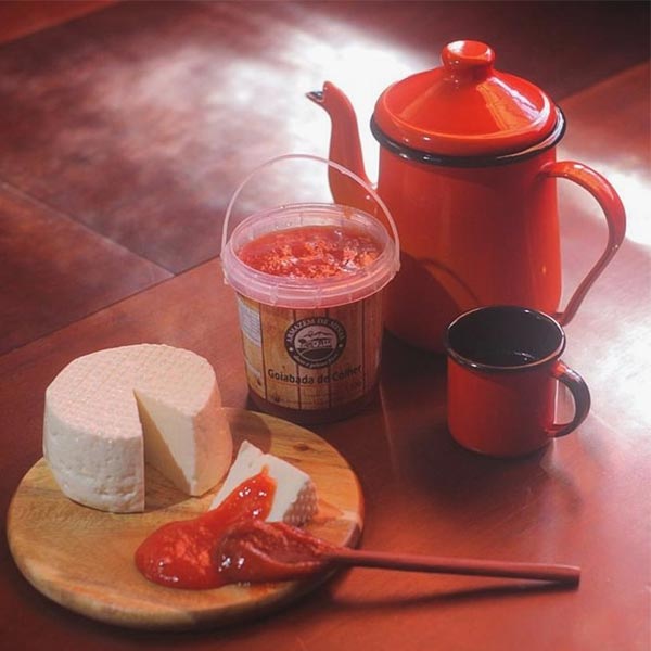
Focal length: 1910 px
[INFO] the teapot lid located at (464, 107) range from camera: 1.28 metres
[INFO] the wooden spoon located at (313, 556) depth estimate: 1.15 metres
[INFO] range to the red enamel coffee pot located at (467, 191): 1.28 metres
[INFO] lens-to-plastic tub of guava jam located at (310, 302) distance: 1.24 metres
[INFO] distance camera to the red enamel mug located at (508, 381): 1.21 metres
